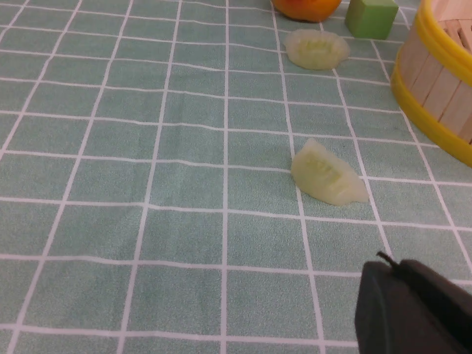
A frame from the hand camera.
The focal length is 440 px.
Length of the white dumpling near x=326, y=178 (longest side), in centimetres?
5.2
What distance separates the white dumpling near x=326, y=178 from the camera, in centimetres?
29.1
